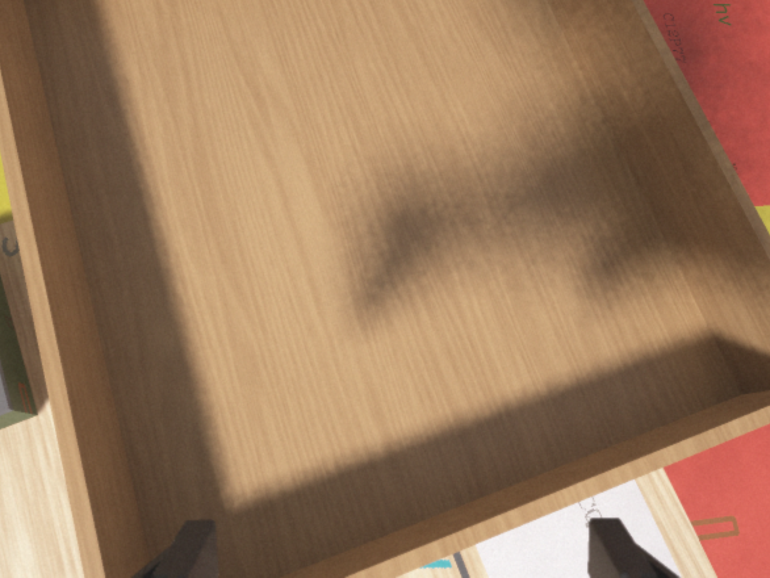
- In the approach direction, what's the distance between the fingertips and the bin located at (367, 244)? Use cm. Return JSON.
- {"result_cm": 13.2}
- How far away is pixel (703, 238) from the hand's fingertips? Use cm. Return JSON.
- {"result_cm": 18.4}
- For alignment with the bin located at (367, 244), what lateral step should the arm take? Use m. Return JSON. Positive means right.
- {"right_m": -0.013}
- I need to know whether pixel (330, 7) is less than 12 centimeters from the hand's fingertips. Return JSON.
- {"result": false}
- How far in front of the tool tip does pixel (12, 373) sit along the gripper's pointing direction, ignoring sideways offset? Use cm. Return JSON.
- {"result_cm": 8.3}
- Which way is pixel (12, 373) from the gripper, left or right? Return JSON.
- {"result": "left"}
